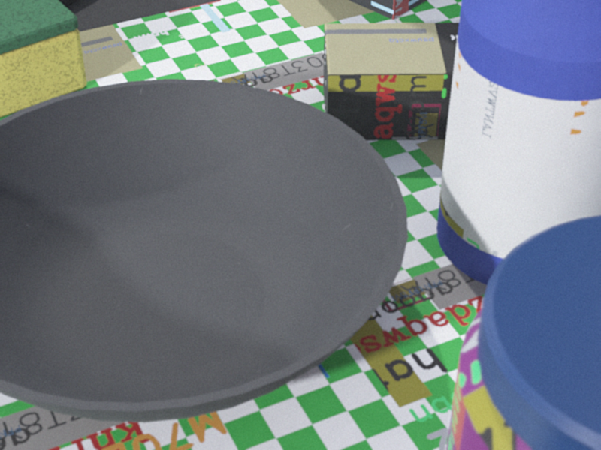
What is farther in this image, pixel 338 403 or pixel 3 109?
pixel 3 109

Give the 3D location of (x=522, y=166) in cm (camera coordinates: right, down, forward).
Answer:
(7.3, -1.9, 35.2)

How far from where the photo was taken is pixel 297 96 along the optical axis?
484mm

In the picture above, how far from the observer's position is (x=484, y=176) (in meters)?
0.36

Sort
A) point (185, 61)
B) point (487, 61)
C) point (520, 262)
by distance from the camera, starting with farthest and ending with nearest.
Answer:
point (185, 61) > point (487, 61) > point (520, 262)

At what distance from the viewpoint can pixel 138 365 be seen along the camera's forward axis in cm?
35.4

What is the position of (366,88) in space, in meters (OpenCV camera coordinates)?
(0.027, -0.056, 0.441)

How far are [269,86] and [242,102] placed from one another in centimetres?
8.0

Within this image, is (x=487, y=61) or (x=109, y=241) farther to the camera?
(x=109, y=241)

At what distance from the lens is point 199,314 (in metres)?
0.37

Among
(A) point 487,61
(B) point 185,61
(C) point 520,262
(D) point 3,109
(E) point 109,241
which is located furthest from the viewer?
(B) point 185,61

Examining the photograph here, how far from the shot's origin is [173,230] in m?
0.41

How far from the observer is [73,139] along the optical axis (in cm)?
40.9

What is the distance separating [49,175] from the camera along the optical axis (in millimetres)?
403

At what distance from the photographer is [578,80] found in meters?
0.33

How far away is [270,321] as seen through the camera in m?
0.37

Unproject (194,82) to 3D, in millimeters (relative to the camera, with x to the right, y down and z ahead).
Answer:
(-41, -55, 415)

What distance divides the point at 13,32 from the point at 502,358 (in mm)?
305

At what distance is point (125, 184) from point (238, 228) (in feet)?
0.15

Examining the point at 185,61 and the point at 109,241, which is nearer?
the point at 109,241

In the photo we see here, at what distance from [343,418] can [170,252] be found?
97 millimetres

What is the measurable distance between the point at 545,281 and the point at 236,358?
144 millimetres

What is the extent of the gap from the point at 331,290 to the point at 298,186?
0.05 meters
